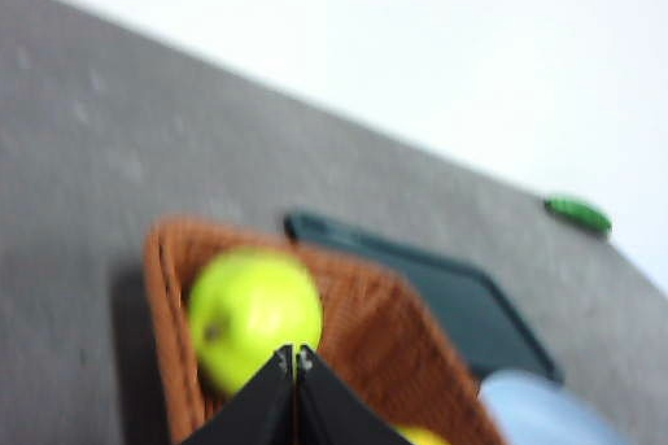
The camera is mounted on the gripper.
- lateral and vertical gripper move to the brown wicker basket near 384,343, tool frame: 59 millimetres right, then 125 millimetres down
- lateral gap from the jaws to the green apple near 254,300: 19 millimetres left
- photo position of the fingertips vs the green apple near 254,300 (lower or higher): lower
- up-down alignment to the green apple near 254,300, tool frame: 49 millimetres down
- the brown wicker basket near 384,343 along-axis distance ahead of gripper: 228 millimetres
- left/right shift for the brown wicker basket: 59 millimetres right
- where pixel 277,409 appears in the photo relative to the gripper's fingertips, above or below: below
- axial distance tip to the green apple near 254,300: 135 millimetres
